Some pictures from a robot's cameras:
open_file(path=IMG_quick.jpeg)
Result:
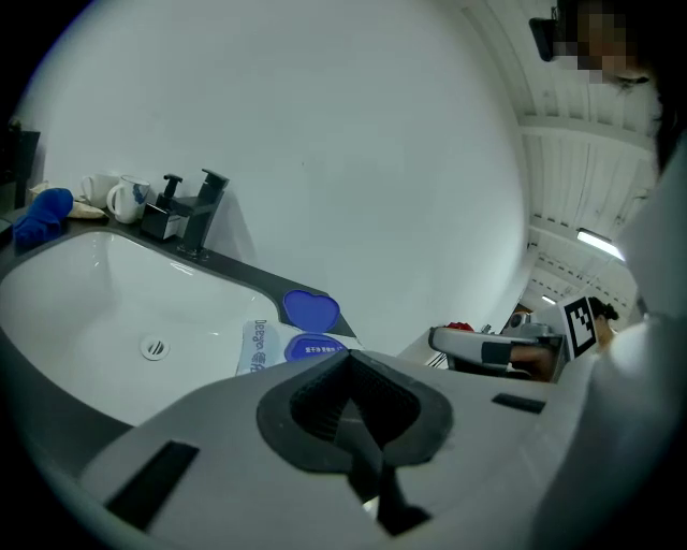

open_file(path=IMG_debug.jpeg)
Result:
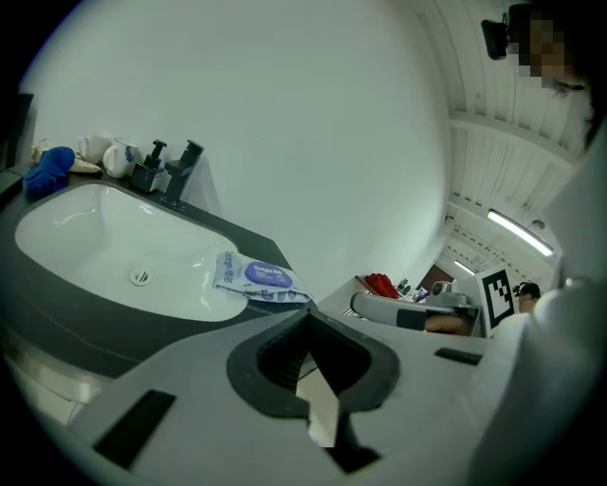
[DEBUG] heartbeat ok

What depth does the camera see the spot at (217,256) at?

About 10.7 in from the camera.

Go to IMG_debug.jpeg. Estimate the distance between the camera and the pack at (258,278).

Close to 10.6 in.

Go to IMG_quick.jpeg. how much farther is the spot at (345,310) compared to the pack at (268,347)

Around 17.0 in deeper.

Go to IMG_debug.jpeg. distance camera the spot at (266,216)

Close to 21.7 in.

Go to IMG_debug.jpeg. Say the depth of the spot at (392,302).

About 4.8 in from the camera.

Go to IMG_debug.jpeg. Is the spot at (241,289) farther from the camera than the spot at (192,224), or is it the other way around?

The spot at (192,224) is deeper.

